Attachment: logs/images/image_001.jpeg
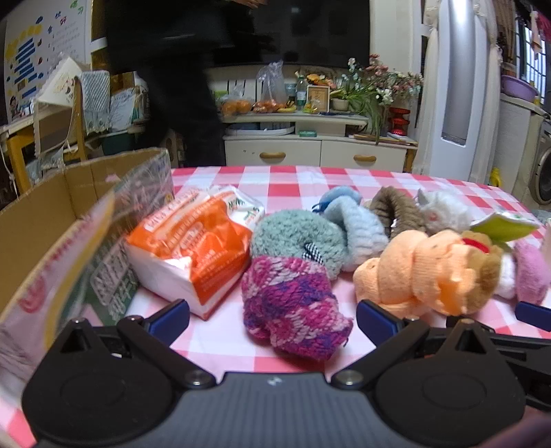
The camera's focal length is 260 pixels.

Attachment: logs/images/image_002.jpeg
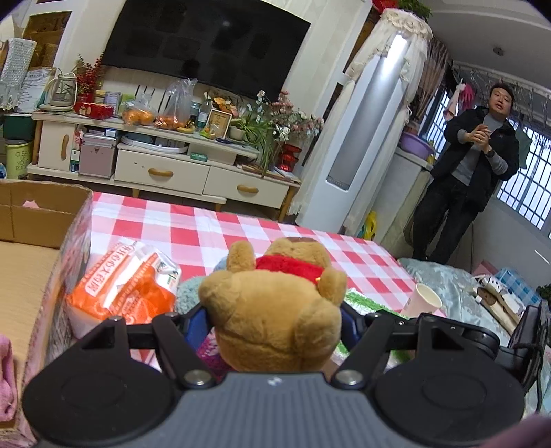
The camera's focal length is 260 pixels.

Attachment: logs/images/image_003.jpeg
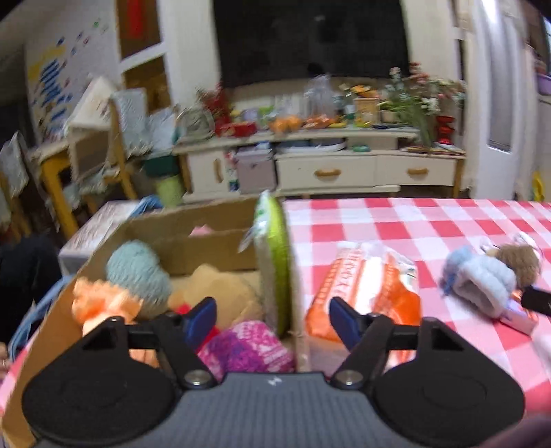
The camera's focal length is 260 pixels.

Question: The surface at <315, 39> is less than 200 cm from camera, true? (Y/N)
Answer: Y.

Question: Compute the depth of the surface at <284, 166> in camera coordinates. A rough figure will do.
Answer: 124 cm.

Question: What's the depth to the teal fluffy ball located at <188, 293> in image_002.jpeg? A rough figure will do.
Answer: 25 cm.

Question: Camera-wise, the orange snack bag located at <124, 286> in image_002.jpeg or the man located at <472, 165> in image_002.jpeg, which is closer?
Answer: The orange snack bag.

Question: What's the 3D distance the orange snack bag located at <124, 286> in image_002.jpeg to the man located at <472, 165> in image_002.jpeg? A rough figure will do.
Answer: 160 cm.

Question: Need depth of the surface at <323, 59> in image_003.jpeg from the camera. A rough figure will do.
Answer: 112 cm.

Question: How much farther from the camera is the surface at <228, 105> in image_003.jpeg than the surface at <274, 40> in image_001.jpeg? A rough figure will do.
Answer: 23 cm.

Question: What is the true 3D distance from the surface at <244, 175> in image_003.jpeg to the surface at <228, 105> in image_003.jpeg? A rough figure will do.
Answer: 48 cm.

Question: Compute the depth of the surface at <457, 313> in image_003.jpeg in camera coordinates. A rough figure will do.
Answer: 22 cm.

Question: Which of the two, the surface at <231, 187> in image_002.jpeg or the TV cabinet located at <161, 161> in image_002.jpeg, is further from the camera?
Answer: The surface at <231, 187> in image_002.jpeg.

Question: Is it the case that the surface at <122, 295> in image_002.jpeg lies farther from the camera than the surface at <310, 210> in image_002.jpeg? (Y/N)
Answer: N.

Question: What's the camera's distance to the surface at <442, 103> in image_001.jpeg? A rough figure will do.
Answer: 99 cm.

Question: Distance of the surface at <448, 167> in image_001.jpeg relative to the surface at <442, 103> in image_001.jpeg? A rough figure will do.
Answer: 35 cm.

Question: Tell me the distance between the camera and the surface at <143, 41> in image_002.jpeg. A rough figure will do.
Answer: 93 cm.

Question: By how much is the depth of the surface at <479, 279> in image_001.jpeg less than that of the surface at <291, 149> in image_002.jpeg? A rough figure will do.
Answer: 142 cm.

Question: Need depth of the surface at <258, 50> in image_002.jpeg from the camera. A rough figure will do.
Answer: 118 cm.

